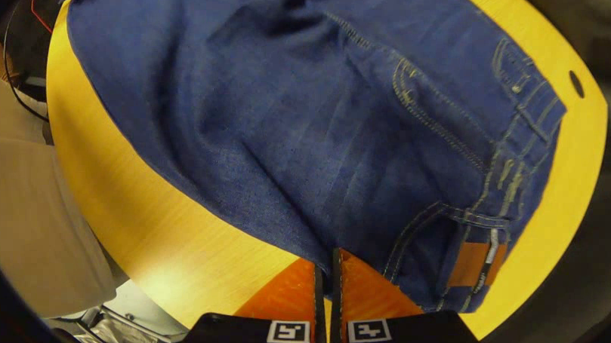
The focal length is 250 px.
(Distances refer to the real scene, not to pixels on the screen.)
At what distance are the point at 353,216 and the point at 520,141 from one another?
153mm

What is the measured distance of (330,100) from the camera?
0.481 ft

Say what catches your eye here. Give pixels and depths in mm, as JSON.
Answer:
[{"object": "waistband", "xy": [516, 172], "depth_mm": 133}]

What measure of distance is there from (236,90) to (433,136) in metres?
0.134

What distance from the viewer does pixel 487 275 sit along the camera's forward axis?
12.8cm

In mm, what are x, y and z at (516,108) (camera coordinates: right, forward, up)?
(186, 147, 60)

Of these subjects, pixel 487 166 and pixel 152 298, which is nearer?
pixel 487 166

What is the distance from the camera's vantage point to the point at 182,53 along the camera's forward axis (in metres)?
0.149

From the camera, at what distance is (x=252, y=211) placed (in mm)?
144

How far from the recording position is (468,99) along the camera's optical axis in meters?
0.141

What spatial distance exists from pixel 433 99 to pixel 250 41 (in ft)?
0.450

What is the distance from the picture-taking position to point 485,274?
0.128m

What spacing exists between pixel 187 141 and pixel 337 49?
0.125m

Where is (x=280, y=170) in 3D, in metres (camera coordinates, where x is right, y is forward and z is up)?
(-0.015, 0.145, 0.000)

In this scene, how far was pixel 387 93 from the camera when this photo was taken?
0.144 m

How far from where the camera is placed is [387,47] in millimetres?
145
